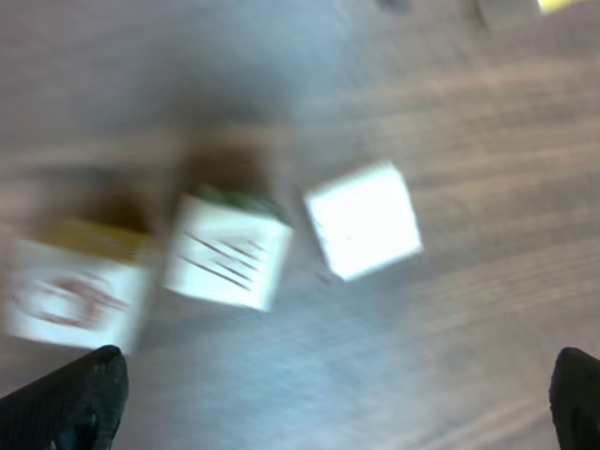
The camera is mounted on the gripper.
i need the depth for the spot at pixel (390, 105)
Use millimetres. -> 150 mm
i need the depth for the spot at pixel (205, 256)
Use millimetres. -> 125 mm
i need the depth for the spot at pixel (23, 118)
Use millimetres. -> 136 mm
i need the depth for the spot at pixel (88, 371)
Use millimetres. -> 81 mm
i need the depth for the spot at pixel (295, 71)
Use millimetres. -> 143 mm
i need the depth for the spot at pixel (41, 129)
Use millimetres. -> 138 mm
